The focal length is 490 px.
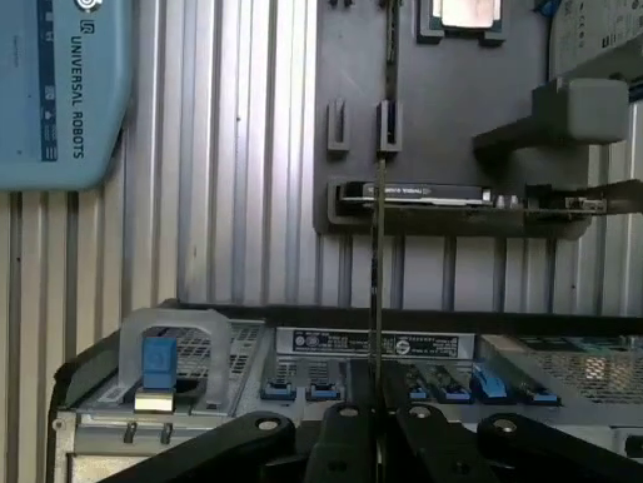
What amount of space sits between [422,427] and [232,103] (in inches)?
11.96

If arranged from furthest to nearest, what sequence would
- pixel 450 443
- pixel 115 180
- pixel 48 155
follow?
pixel 115 180 → pixel 48 155 → pixel 450 443

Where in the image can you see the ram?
(378, 292)

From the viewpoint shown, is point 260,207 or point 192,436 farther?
point 260,207

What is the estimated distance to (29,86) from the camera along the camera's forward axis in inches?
12.75

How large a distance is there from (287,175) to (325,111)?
0.179 ft

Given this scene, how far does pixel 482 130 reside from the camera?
0.359 meters

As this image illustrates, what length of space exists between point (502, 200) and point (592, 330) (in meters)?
0.144

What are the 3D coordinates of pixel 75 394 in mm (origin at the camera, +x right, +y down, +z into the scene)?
(-100, 63, 205)

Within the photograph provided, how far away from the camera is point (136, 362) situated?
0.719 ft

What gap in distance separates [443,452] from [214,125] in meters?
0.312

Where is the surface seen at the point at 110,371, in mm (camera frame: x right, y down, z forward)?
(-98, 60, 232)

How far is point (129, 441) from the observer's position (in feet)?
0.651

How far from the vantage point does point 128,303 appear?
36.2 cm

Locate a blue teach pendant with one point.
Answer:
(25,44)

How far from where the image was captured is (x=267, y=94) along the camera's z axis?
1.176 feet

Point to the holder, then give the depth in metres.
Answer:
(437, 105), 0.357 metres

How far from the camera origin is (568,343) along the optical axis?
0.339m

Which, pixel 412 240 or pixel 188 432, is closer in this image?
pixel 188 432

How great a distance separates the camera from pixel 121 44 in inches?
12.63
